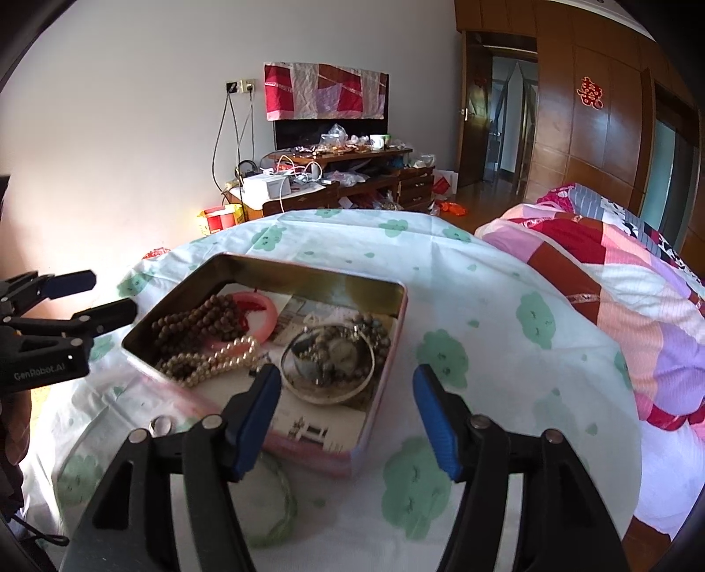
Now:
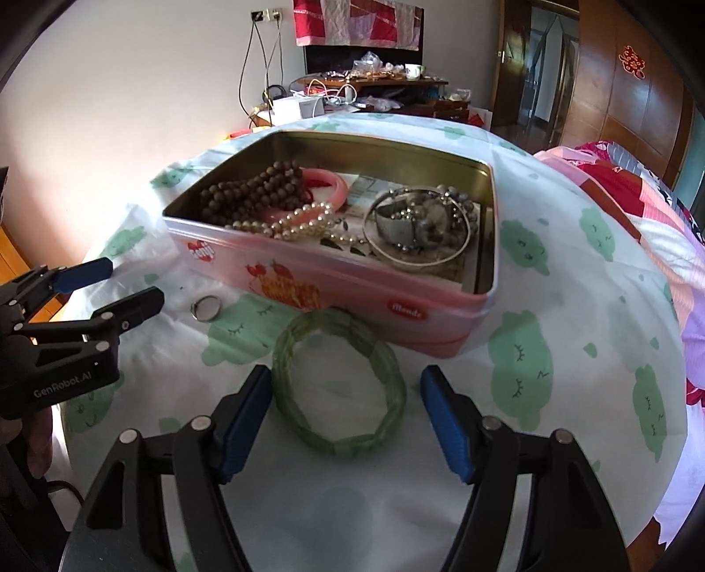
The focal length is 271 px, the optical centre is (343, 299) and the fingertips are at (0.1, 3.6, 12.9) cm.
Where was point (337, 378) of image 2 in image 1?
[254, 492]
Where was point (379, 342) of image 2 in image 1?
[282, 470]
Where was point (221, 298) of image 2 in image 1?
[172, 418]
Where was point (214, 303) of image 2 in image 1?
[167, 422]
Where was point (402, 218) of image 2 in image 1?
[310, 360]
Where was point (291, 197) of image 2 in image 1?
[228, 326]
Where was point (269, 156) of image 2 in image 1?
[214, 275]
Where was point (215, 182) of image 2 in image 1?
[162, 315]
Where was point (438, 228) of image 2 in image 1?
[344, 365]
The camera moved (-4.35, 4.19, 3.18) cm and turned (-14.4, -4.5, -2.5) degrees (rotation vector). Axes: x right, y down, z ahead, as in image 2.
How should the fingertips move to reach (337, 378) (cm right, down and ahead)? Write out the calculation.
Match in image 1: (254, 492)
Lens distortion: too large to triangulate
Depth ≈ 12.2 cm
Right of the camera = (x − centre x) × depth / focal length = (337 − 343) × 12.2 / 271 = -0.3 cm
Down from the camera = (y − centre y) × depth / focal length = (378 − 299) × 12.2 / 271 = 3.6 cm
From the fingertips = (right, down, depth) − fingertips = (-0.3, 3.6, 12.2) − (0.1, 3.6, 12.9) = (-0.4, 0.0, -0.7) cm
Would closing now pinch that exact spot? yes
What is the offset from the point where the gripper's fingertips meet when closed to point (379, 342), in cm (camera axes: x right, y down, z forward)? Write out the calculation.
Match in image 1: (282, 470)
Lens distortion: too large to triangulate
Depth ≈ 12.2 cm
Right of the camera = (x − centre x) × depth / focal length = (379 − 343) × 12.2 / 271 = 1.6 cm
Down from the camera = (y − centre y) × depth / focal length = (342 − 299) × 12.2 / 271 = 1.9 cm
From the fingertips = (right, down, depth) − fingertips = (1.6, 1.9, 12.2) − (0.1, 3.6, 12.9) = (1.5, -1.7, -0.7) cm
Would closing now pinch that exact spot? no
